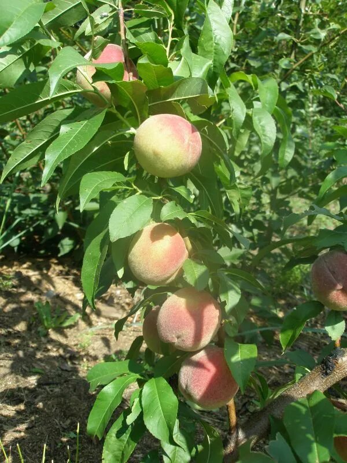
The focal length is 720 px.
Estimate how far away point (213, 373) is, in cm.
77.1
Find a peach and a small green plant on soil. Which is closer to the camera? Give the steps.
Peach: at (167, 145), depth ≈ 70.7 cm
Small green plant on soil: at (53, 318), depth ≈ 148.0 cm
Comparison: 70.7 < 148.0
Closer: peach
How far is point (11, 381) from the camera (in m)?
1.193
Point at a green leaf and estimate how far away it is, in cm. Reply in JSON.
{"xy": [96, 251], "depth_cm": 74.5}
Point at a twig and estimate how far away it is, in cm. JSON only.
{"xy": [232, 427], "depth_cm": 79.8}
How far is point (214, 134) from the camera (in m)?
0.775
